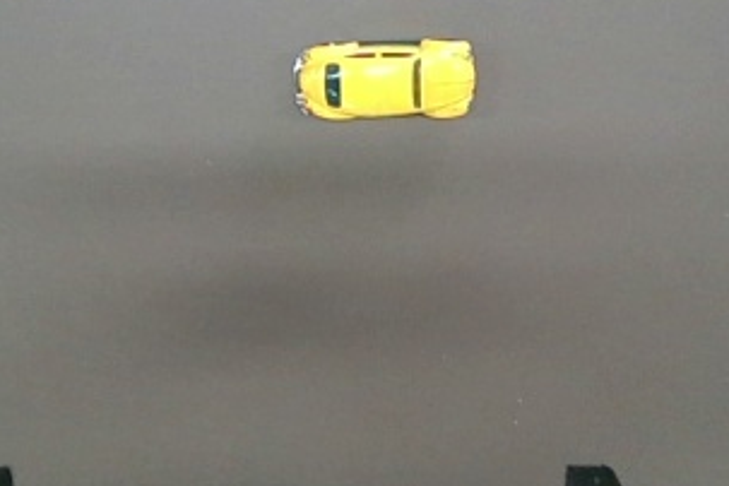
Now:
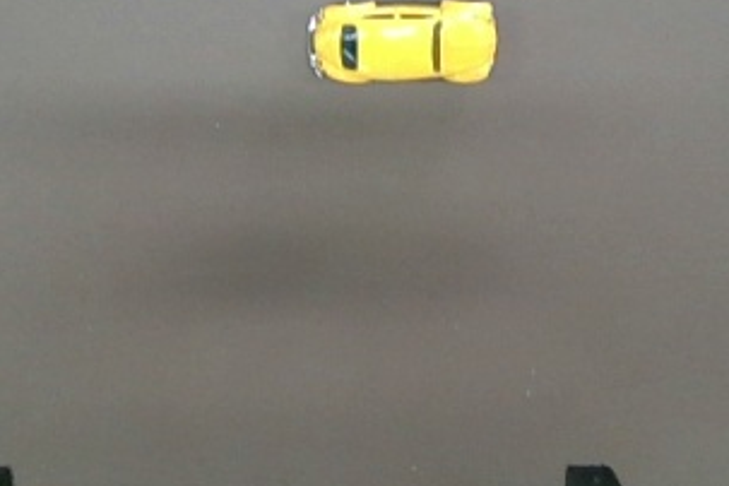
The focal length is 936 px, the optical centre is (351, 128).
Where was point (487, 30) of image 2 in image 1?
[465, 66]
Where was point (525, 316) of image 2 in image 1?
[511, 344]
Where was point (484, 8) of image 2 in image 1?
[463, 46]
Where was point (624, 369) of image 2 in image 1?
[609, 395]
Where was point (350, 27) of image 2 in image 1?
[333, 67]
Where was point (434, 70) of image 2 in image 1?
[415, 106]
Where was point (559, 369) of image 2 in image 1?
[545, 396]
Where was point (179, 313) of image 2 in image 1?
[173, 347]
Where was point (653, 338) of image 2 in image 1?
[636, 363]
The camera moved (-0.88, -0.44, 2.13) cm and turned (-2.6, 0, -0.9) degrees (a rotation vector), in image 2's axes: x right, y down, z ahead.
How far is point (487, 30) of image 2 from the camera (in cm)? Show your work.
Same point in image 1: (465, 66)
Lens distortion: small
With the camera's turn undone = (465, 66) rotated by (2.6, 0, 0.9) degrees = (467, 25)
Shift in x = 467 - 487 = -20 px
Pixels from centre = 467 - 351 = 116 px
Depth = (focal length * move right - pixels from centre * move ahead) / shift = (936 * (-0.88) - 116 * 2.13) / (-20) = (-823.68 - 247.08) / (-20) = -1070.76 / (-20) = 53.5 cm
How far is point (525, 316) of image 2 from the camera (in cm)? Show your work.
Same point in image 1: (511, 344)
Lens distortion: small
With the camera's turn undone = (511, 344) rotated by (2.6, 0, 0.9) degrees = (506, 302)
Shift in x = 506 - 525 = -19 px
Pixels from centre = 506 - 351 = 155 px
Depth = (focal length * move right - pixels from centre * move ahead) / shift = (936 * (-0.88) - 155 * 2.13) / (-19) = (-823.68 - 330.15) / (-19) = -1153.83 / (-19) = 60.7 cm
